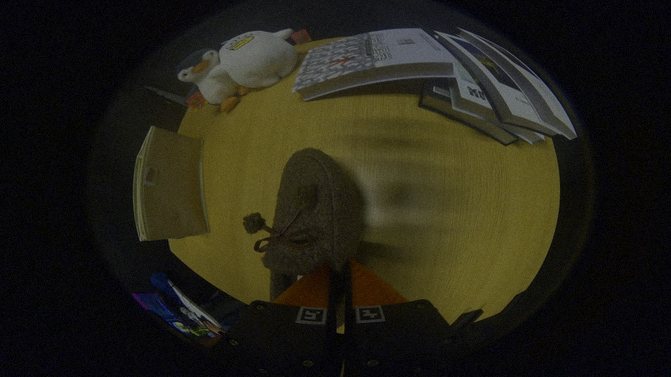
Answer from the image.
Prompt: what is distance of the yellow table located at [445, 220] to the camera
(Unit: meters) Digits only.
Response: 0.204

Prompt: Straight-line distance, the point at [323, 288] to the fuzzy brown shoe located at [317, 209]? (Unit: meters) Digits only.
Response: 0.077

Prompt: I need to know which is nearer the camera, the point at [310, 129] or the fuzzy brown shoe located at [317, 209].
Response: fuzzy brown shoe located at [317, 209]

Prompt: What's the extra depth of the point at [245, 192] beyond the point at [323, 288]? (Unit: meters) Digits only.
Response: 0.186

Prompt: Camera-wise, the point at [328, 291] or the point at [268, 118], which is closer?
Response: point at [328, 291]

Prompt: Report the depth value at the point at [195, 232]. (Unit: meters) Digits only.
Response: 0.261

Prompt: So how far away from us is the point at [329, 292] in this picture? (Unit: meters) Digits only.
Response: 0.090

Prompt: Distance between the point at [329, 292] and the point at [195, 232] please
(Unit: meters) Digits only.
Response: 0.347

